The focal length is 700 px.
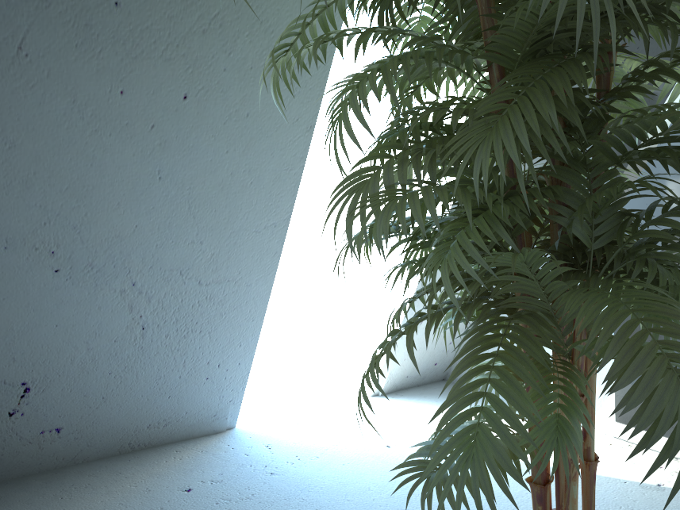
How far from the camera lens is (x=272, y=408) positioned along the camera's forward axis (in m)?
3.13

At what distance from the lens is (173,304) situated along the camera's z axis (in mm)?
2314

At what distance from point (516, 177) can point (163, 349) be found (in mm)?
1617

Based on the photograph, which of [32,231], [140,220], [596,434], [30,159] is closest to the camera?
[30,159]

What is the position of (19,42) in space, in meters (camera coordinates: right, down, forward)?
(-0.71, -0.47, 1.57)

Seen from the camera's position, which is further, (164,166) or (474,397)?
(164,166)

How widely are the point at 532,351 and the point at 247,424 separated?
2122mm

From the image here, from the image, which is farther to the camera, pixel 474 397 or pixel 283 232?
pixel 283 232

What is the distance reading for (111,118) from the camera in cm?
179

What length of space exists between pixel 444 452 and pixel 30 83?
50.3 inches

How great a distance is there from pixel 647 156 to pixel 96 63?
1243mm

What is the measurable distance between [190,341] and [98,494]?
1.91ft

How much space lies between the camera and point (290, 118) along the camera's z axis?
2.03m

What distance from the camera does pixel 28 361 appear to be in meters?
2.20

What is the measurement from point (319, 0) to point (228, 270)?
1289mm

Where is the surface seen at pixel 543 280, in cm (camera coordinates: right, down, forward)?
(31, 4, 108)

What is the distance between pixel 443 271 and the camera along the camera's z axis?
104cm

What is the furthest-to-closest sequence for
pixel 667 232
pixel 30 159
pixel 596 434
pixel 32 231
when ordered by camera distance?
pixel 596 434, pixel 32 231, pixel 30 159, pixel 667 232

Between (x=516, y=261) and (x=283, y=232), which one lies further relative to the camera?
(x=283, y=232)

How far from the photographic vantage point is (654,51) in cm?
231

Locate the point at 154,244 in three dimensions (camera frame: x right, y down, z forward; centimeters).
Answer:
(-56, -3, 212)

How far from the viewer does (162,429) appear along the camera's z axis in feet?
8.97

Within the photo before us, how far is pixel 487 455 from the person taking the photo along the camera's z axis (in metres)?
0.95
